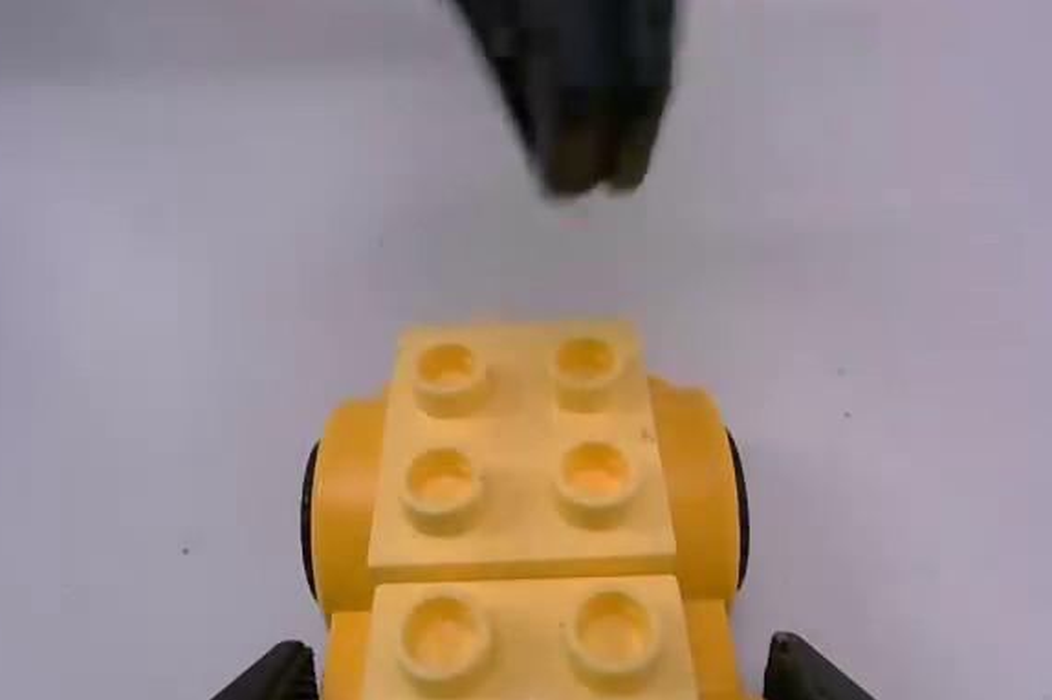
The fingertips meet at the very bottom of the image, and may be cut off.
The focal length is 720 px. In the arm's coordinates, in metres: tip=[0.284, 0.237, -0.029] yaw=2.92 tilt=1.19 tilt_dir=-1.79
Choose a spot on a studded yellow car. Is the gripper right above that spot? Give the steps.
Studded yellow car: at (512, 464)
Spot straight below the gripper: (536, 680)
Gap right in the image ≈ -0.002 m
Gap up in the image ≈ 0.013 m
Image right, in the arm's axes = (cos(yaw), sin(yaw)) = (cos(2.92), sin(2.92)) = (-0.976, 0.220)
Image up, in the arm's axes = (-sin(yaw), cos(yaw)) = (-0.220, -0.976)
Move = gap right × image right + gap up × image up = -0.002 × (-0.976, 0.220) + 0.013 × (-0.220, -0.976) = (-0.001, -0.013) m
New position = tip + move = (0.284, 0.237) + (-0.001, -0.013) = (0.283, 0.224) m
Length of the move = √((-0.001)² + (-0.013)²) = 0.013 m
Lined up (within 0.02 m)? 0.013 < 0.02, so yes
